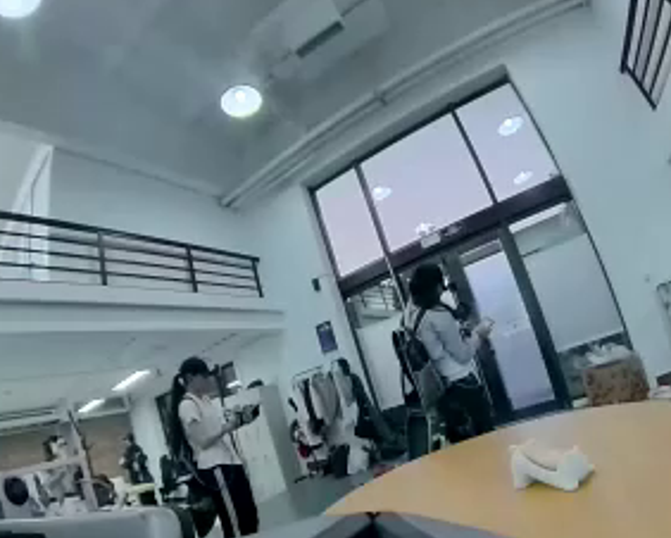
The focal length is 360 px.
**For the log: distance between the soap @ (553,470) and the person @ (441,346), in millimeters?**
1413 millimeters

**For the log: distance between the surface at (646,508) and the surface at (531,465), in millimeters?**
250 millimeters

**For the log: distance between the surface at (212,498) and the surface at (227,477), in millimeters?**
193 millimeters

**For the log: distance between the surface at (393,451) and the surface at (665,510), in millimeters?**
3937 millimeters

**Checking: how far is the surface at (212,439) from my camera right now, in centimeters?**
211.6 centimeters

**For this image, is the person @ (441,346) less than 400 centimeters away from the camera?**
yep

